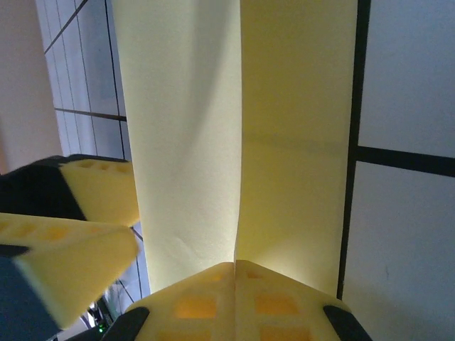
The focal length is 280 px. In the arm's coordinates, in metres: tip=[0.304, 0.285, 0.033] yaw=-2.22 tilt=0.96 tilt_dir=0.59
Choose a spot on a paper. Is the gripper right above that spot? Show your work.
Paper: pixel (185, 128)
Going straight down, the gripper lands at: (278, 257)
Offset right in the picture ≈ -0.044 m
Offset up in the picture ≈ 0.048 m
Picture right, in the arm's axes = (cos(yaw), sin(yaw)) = (cos(-2.22), sin(-2.22)) = (-0.605, -0.797)
Picture up, in the arm's axes = (-sin(yaw), cos(yaw)) = (0.797, -0.605)
Move = offset right · picture right + offset up · picture up = -0.044 · (-0.605, -0.797) + 0.048 · (0.797, -0.605) = (0.065, 0.006) m
Goal = tip + move = (0.304, 0.285) + (0.065, 0.006) = (0.369, 0.291) m
Length of the move = √(0.065² + 0.006²) = 0.065 m
Lined up (within 0.02 m)? 0.065 ≥ 0.02, so no
